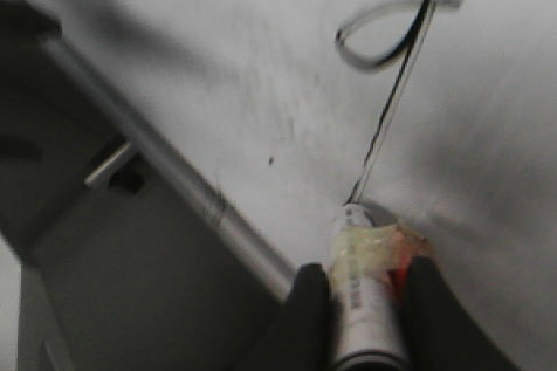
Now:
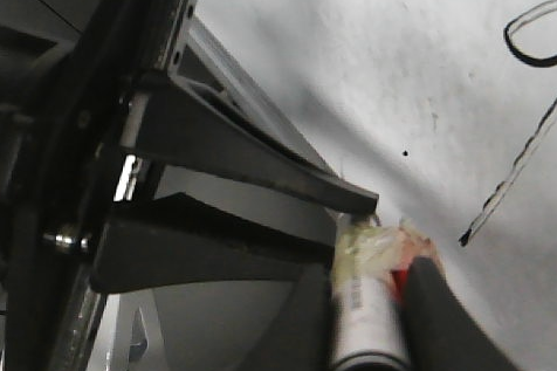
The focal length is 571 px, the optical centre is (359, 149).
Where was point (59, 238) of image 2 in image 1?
out of view
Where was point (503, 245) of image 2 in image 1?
hidden
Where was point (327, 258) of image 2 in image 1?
moved
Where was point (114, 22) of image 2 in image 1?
moved
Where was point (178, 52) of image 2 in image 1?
moved
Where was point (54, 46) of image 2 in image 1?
moved
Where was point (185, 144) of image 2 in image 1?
moved
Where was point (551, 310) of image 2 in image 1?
hidden
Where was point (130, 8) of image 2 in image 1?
moved
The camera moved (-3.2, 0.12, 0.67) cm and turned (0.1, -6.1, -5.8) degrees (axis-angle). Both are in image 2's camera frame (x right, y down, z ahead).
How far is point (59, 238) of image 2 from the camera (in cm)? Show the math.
Same point in image 1: out of view, so can't triangulate
Depth ≈ 15.4 cm
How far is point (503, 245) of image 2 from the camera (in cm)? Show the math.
Same point in image 1: hidden, so can't triangulate
Depth ≈ 22.3 cm
